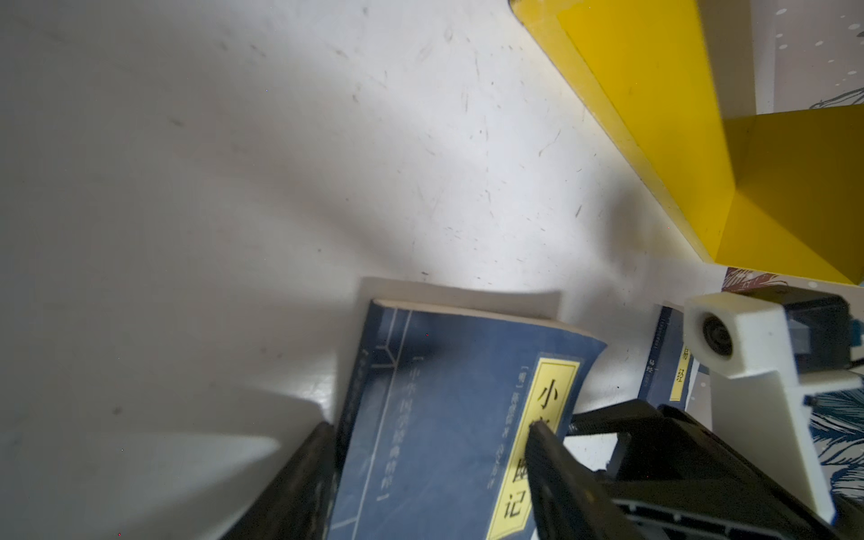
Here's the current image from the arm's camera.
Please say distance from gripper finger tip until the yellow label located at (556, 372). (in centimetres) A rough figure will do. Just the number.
8
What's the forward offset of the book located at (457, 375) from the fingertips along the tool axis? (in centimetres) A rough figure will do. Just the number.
2
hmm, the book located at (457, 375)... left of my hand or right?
right
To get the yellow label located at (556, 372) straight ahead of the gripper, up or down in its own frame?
down
